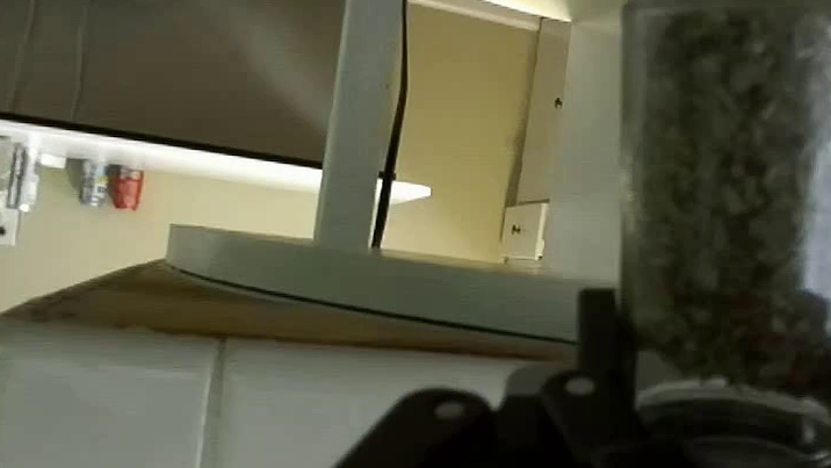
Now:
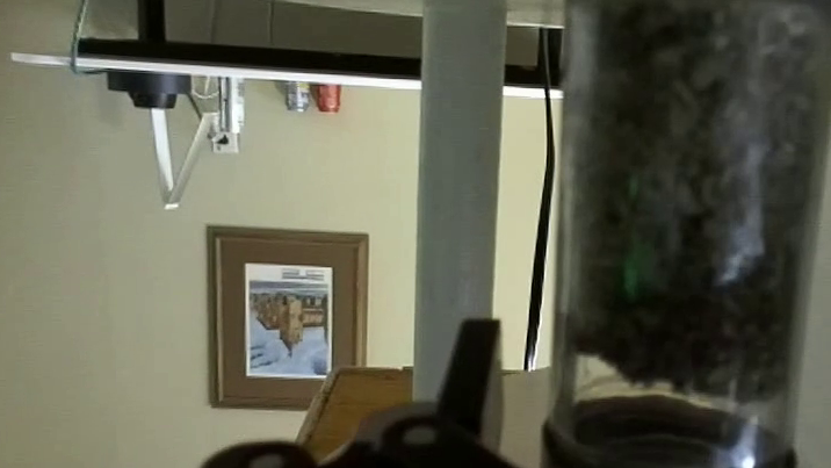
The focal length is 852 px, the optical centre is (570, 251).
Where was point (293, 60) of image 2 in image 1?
[101, 132]
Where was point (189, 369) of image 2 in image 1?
out of view
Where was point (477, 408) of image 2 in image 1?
on the gripper
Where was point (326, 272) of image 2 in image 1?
hidden
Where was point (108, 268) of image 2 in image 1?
out of view
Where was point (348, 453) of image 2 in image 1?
on the gripper
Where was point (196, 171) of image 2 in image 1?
out of view
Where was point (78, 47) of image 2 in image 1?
out of view
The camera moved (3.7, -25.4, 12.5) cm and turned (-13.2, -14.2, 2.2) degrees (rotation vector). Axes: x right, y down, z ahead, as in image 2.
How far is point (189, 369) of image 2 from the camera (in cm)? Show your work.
Same point in image 1: out of view, so can't triangulate
Depth ≈ 253.3 cm
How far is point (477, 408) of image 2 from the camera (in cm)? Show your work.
Same point in image 1: it moves with the camera, so can't triangulate
Depth ≈ 12.5 cm
